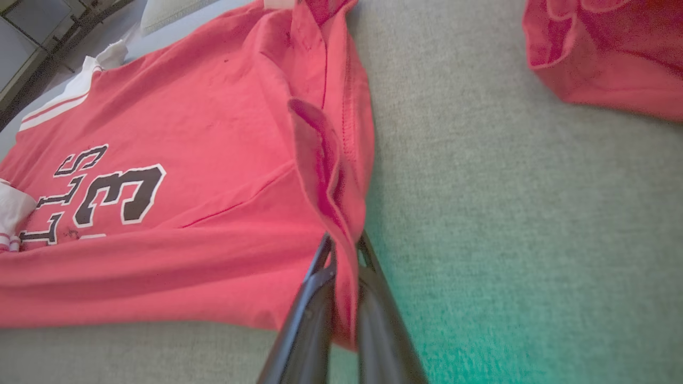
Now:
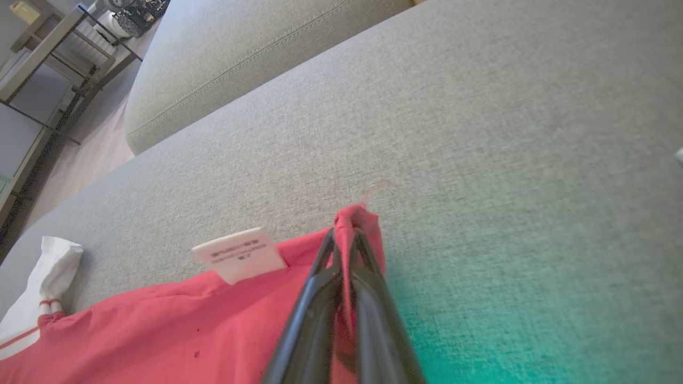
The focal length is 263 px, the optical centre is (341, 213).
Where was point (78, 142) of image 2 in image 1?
[72, 69]
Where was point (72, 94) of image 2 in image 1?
[71, 23]
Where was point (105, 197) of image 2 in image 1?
[133, 46]
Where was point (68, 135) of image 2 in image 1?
[62, 61]
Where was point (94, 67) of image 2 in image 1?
[95, 1]
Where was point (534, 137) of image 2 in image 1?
out of view
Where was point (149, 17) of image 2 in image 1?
out of view
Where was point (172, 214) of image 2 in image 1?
hidden
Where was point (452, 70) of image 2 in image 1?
out of view
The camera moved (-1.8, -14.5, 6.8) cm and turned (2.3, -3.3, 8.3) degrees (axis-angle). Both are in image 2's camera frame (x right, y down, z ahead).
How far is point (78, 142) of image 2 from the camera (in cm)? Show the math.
Same point in image 1: (72, 69)
Lens distortion: too large to triangulate
Depth by eye ≈ 169.0 cm
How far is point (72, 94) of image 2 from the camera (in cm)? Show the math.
Same point in image 1: (71, 23)
Lens distortion: too large to triangulate
Depth by eye ≈ 202.3 cm
